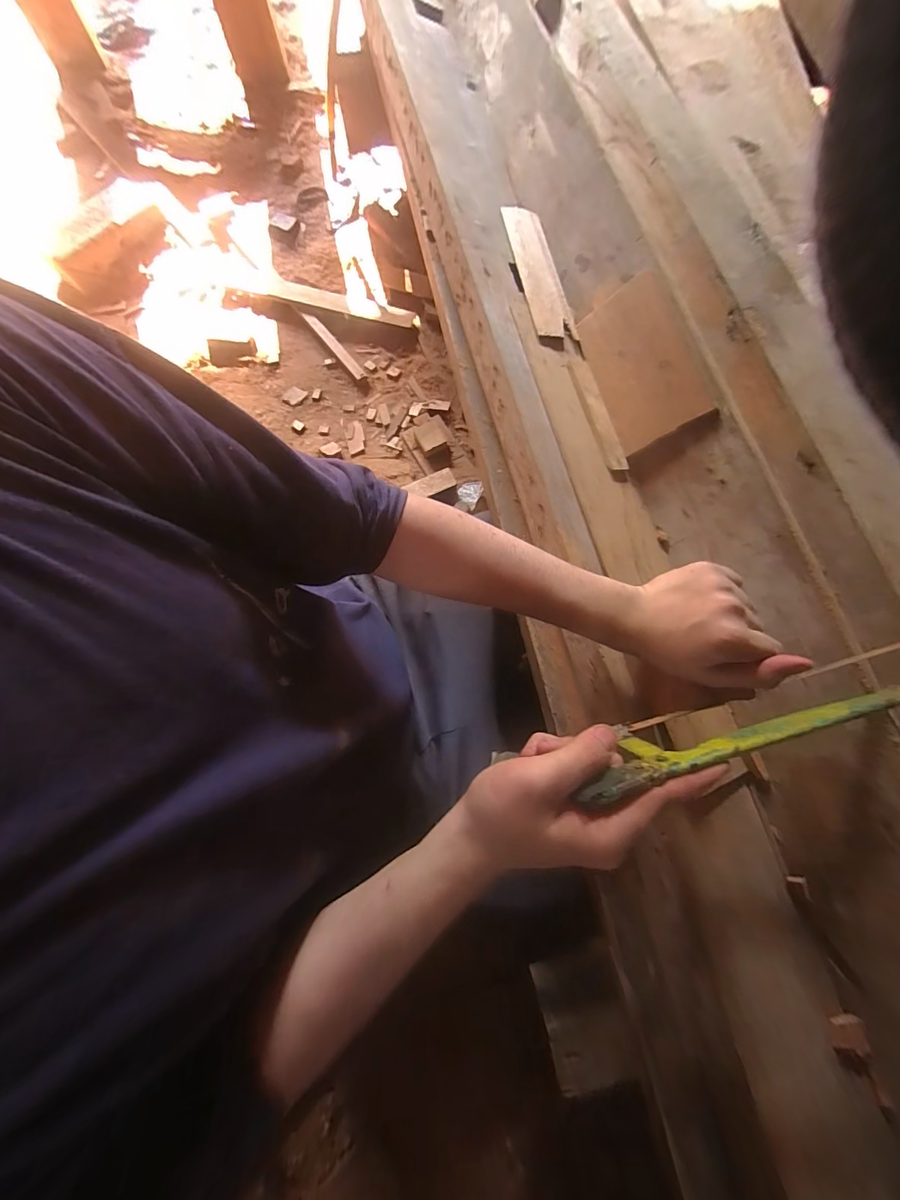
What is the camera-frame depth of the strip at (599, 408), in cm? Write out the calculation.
Edge pixels: (570, 353), (620, 475)
Actual size parallel to the image plane ~ 17.1 cm
Size in pixels = sqrt((620 - 570)**2 + (475 - 353)**2) = 132 px
Focal length ~ 410 px
Distance = focal length * actual size / size in pixels = 410 * 17.1 / 132 = 53.1 cm
